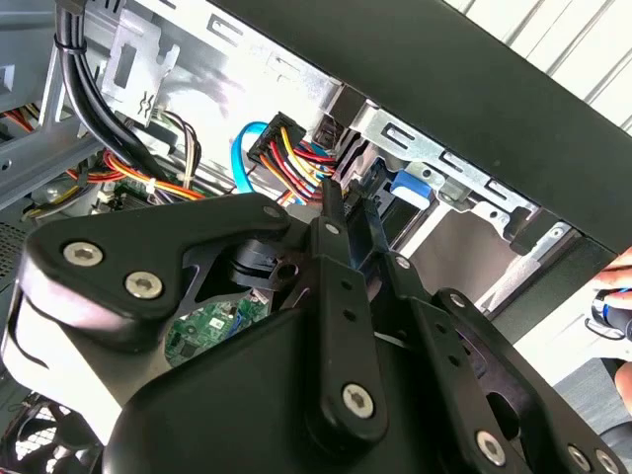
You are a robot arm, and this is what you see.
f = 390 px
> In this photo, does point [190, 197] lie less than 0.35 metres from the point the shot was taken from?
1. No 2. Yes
2
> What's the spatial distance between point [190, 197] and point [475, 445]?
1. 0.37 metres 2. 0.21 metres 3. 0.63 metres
2
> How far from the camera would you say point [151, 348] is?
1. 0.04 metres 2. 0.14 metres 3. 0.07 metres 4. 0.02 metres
3
